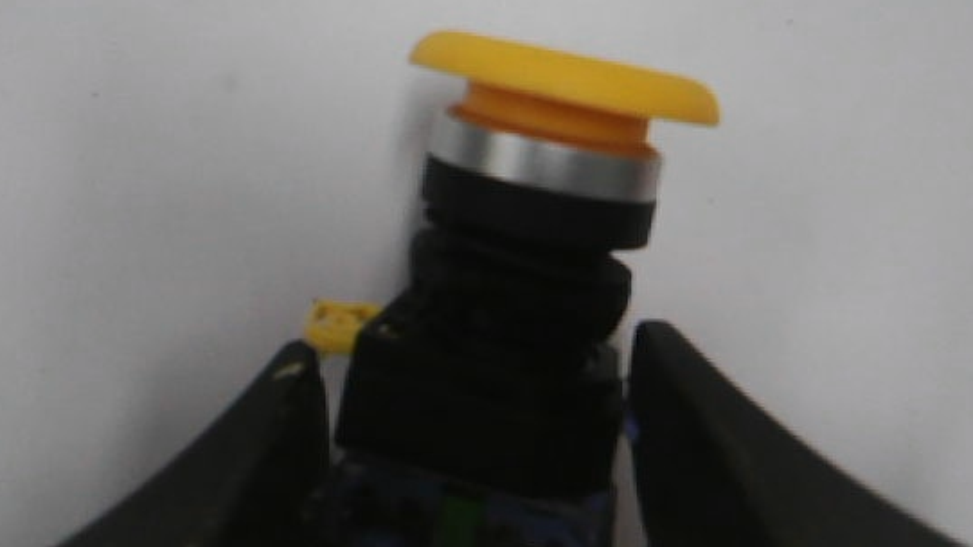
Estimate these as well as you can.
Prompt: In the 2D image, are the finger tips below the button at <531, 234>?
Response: yes

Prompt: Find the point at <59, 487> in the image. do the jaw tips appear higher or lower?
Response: higher

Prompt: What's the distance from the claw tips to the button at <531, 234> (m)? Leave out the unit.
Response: 0.027

